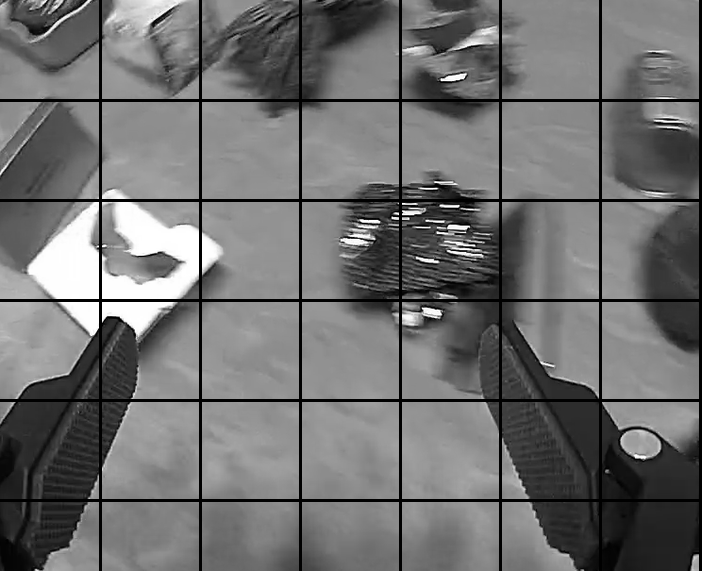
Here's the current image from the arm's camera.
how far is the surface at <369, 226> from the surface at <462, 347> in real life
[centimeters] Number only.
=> 7.7
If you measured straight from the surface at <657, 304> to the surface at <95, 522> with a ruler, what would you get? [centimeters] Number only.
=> 31.0
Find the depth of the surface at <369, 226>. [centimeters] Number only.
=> 28.5
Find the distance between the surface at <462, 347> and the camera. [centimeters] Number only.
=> 29.1
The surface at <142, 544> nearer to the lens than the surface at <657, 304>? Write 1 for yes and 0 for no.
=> 1
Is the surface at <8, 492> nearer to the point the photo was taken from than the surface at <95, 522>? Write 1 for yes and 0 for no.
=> 1
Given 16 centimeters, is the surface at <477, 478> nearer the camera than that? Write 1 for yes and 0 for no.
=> 0
